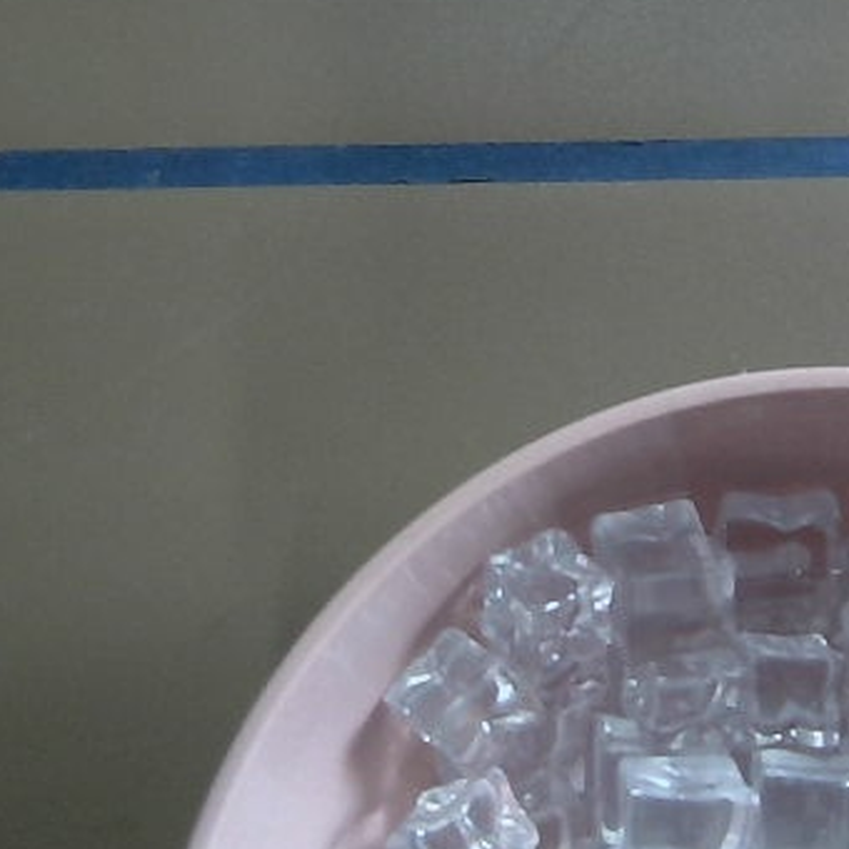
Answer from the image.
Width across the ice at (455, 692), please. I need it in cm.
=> 1.9
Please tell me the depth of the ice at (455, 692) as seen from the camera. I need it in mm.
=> 215
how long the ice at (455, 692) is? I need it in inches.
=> 1.2
